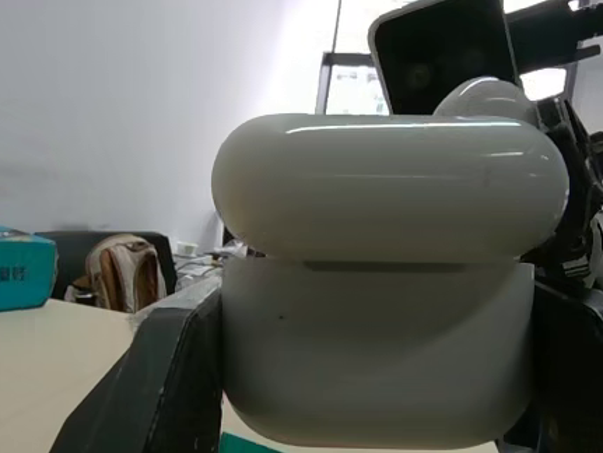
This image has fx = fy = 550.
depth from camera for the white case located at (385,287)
3.4 in.
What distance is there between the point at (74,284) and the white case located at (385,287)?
38.2 in.
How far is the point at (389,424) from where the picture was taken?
3.4 in.
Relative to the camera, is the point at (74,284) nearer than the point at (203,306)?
No.
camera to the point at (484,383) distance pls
3.3 in.
